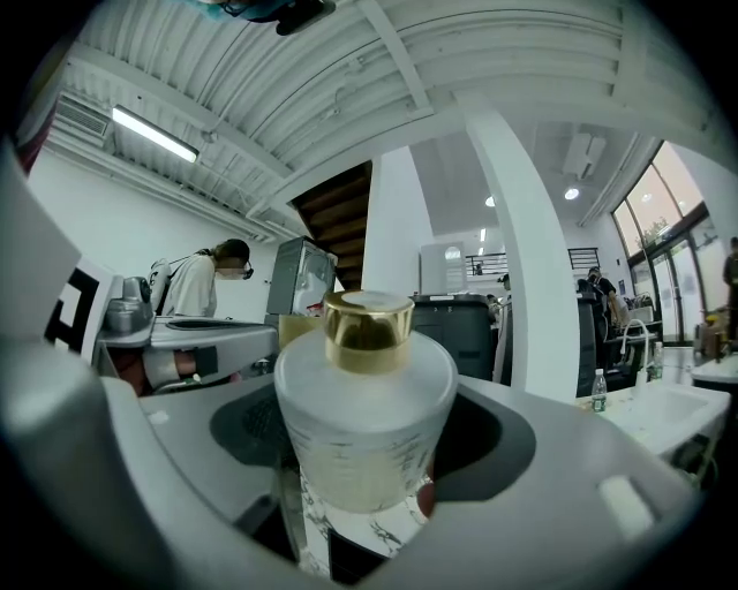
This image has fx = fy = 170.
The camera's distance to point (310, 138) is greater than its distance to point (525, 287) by 0.90 m.
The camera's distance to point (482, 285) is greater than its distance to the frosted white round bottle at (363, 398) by 4.33 m.
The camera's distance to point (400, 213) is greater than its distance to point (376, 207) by 0.39 m.
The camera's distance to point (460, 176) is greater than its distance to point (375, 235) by 2.55 m.
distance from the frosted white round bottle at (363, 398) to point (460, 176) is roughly 5.30 m
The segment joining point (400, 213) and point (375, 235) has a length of 0.64 m.
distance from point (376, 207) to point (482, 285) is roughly 4.43 m
